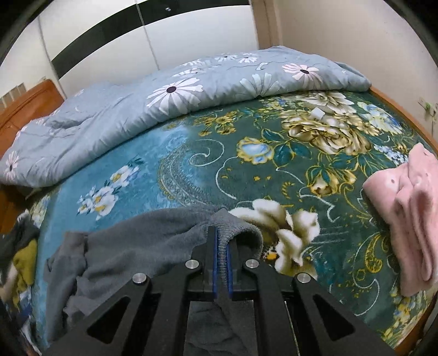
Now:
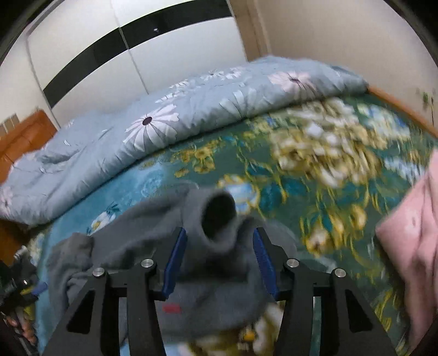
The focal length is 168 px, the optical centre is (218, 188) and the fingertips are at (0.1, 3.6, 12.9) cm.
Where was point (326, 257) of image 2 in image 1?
[326, 198]
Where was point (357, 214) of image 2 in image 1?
[349, 174]
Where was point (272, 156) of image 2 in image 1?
[282, 127]
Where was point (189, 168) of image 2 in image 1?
[212, 130]
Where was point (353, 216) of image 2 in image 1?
[345, 174]
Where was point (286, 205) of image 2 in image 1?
[294, 160]
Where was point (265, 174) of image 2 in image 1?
[277, 138]
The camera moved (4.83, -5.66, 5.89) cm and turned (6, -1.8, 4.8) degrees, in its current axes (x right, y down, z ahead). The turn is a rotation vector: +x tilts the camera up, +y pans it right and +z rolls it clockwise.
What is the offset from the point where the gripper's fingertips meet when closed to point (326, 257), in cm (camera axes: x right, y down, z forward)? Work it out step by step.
In image 1: (326, 198)
Lens distortion: too large to triangulate
Estimated depth ≈ 15.3 cm
Right of the camera ≈ 12.6 cm
Down from the camera ≈ 8.0 cm
Offset = (right, down, depth) − fingertips = (12.6, 8.0, 15.3) − (0.1, 3.6, 12.9) = (12.5, 4.4, 2.4) cm
Would the fingertips close on that exact spot? no
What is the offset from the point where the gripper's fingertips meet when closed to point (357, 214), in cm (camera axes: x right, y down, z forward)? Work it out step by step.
In image 1: (349, 174)
Lens distortion: too large to triangulate
Estimated depth ≈ 16.8 cm
Right of the camera ≈ 19.1 cm
Down from the camera ≈ 3.6 cm
Offset = (right, down, depth) − fingertips = (19.1, 3.6, 16.8) − (0.1, 3.6, 12.9) = (19.0, 0.0, 3.9) cm
Would the fingertips close on that exact spot? no
